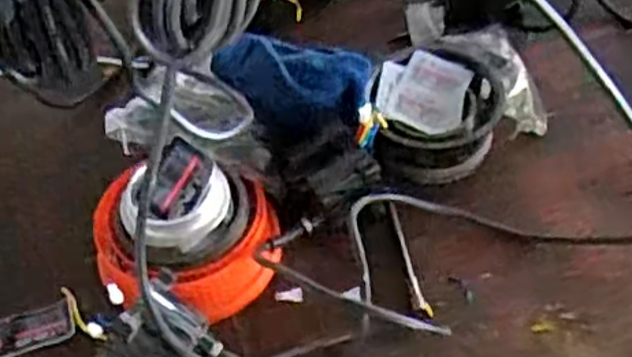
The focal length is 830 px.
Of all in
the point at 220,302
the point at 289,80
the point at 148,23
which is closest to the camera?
the point at 148,23

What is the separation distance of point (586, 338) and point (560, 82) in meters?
0.286

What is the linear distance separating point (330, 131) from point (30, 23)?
32.2cm

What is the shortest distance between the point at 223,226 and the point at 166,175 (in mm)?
67

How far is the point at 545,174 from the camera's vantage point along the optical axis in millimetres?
839

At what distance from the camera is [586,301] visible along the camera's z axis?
2.406 ft

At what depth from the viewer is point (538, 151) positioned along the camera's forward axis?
85.2cm

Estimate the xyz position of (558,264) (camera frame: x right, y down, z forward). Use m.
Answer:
(0.220, 0.078, 0.764)

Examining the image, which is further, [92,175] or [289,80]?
[92,175]

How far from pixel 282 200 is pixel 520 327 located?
0.789 ft

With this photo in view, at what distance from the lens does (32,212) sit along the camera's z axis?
881 millimetres

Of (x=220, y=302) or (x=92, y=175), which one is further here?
(x=92, y=175)

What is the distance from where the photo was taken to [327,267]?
2.484ft

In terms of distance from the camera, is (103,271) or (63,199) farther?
(63,199)

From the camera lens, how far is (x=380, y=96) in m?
0.808

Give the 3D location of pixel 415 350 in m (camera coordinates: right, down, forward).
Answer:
(0.084, 0.146, 0.711)

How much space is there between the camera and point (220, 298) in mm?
706

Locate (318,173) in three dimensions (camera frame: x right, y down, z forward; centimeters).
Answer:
(0.2, -0.5, 74.9)

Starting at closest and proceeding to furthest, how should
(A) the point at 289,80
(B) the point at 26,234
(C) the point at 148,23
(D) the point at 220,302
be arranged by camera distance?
(C) the point at 148,23 → (D) the point at 220,302 → (A) the point at 289,80 → (B) the point at 26,234

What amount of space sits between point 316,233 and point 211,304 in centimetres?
12.6

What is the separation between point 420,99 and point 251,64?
167mm

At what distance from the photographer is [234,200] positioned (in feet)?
2.425

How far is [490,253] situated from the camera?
772mm
